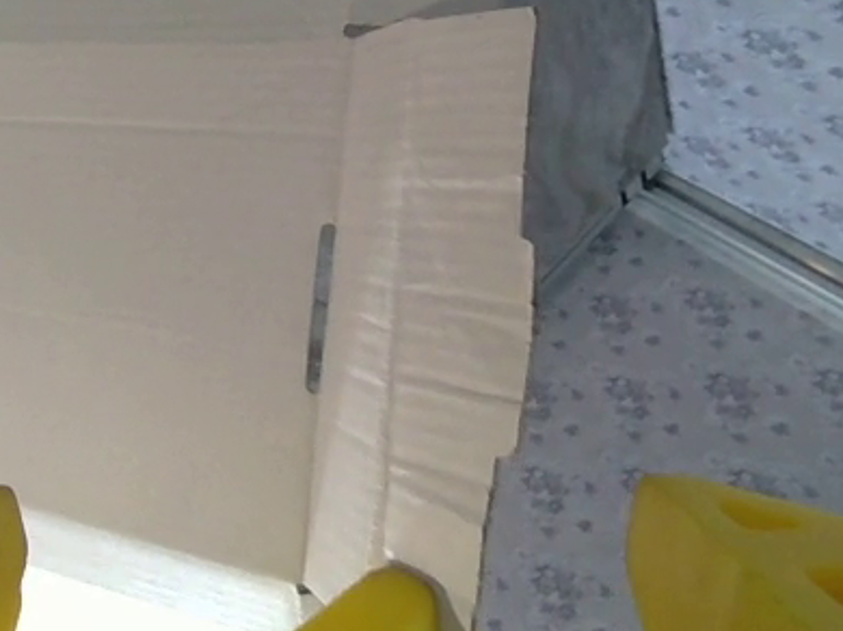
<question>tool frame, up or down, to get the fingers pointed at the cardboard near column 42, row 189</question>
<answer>down</answer>
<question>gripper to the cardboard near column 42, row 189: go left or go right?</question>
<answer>left</answer>
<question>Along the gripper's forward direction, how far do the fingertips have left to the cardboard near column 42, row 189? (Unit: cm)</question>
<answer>14.1</answer>
